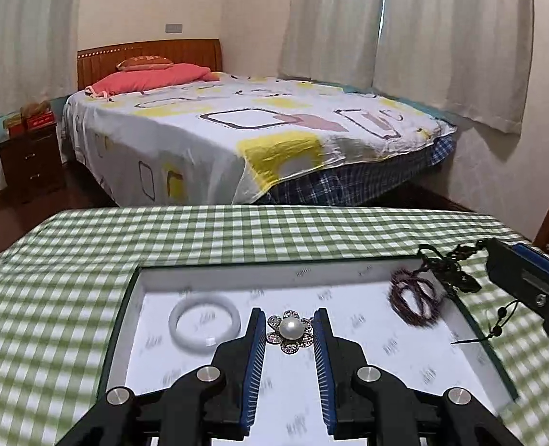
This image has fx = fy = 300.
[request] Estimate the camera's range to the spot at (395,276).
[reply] I'd estimate 324 mm.
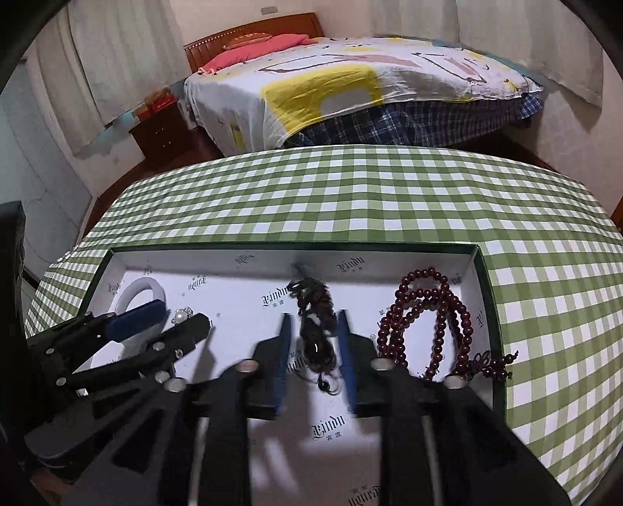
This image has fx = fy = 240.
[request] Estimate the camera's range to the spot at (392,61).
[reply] I'd estimate 384 mm.
